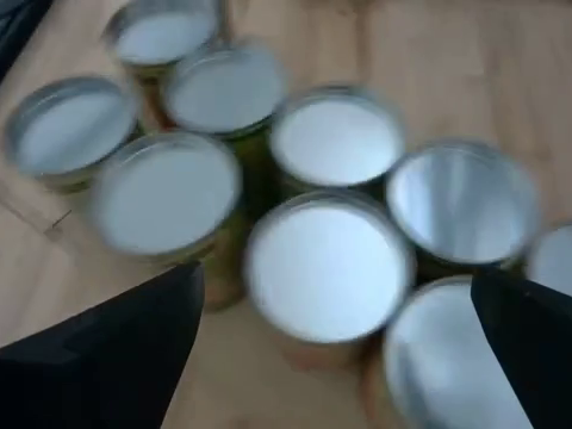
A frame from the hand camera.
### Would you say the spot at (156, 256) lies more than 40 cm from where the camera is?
no

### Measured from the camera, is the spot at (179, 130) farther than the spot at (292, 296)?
yes

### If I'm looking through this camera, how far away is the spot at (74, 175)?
19.2 cm

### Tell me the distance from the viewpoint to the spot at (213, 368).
25.5 cm

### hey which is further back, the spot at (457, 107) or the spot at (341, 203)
the spot at (457, 107)

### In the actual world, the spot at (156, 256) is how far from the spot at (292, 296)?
6.2 cm

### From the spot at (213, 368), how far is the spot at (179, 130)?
15.3 cm

